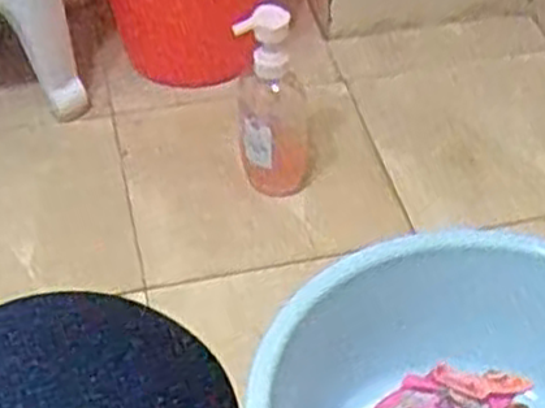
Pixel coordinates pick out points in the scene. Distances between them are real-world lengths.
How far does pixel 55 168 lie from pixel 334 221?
32.8 cm

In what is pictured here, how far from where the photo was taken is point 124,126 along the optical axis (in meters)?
1.127

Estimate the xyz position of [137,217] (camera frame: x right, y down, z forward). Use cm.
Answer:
(-14.8, 1.6, 101.1)

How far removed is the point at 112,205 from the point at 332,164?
0.258 meters

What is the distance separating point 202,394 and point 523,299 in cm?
48.3

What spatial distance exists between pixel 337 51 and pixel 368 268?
0.597 meters

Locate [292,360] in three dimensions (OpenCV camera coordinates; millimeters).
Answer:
(16, 132, 762)

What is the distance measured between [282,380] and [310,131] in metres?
0.364

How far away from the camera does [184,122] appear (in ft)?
3.635

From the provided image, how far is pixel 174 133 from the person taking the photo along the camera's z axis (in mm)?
1096

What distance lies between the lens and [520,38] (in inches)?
52.08

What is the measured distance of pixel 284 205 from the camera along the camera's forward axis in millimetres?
1044

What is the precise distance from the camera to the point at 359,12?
4.213ft

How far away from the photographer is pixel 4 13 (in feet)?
3.636

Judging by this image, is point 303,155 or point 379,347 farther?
point 303,155

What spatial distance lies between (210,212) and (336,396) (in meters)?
0.270

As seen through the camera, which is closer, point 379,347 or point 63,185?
point 379,347

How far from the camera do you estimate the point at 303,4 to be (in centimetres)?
134.4

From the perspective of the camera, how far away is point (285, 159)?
1027 mm

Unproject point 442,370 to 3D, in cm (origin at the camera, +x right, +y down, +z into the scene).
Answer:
(13.9, 13.6, 72.9)

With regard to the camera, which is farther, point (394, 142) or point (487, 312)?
point (394, 142)
